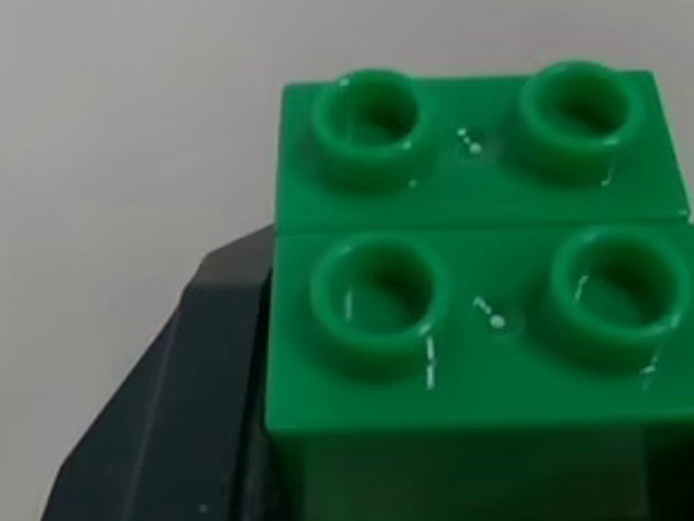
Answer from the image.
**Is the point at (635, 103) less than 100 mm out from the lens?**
Yes

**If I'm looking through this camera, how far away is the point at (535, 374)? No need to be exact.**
66 mm

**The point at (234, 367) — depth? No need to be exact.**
71 mm

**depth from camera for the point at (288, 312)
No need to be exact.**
71 mm

